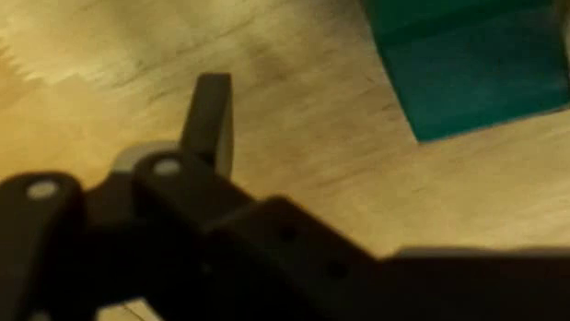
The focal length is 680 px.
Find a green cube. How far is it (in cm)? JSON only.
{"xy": [463, 17], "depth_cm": 14.6}
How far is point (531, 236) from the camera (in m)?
0.231
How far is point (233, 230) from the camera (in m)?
0.090
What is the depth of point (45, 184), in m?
0.108
